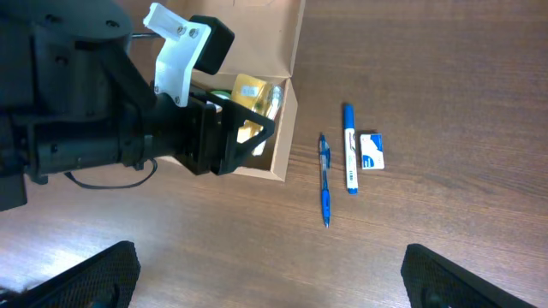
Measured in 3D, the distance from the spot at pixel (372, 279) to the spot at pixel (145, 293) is 37.1 centimeters.
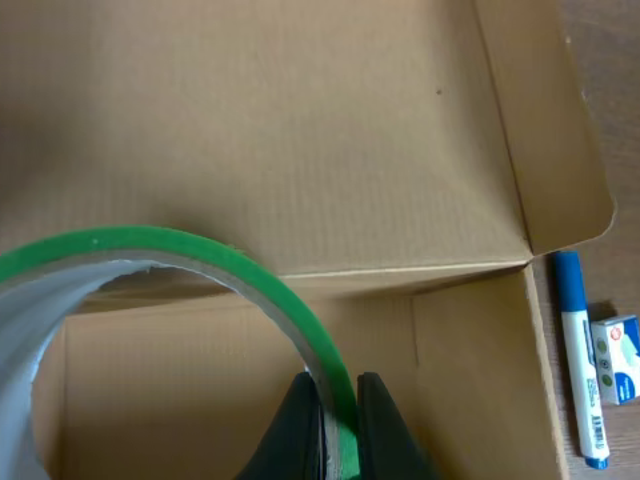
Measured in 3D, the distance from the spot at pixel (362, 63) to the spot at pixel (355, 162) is 3.5 centimeters.
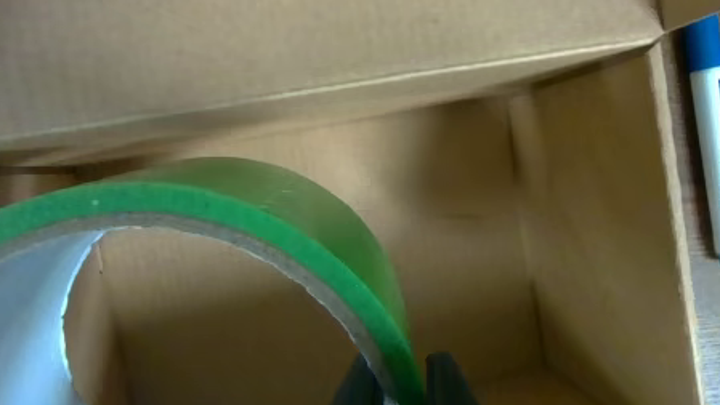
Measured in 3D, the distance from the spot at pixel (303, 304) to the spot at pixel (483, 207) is 9.1 centimeters.
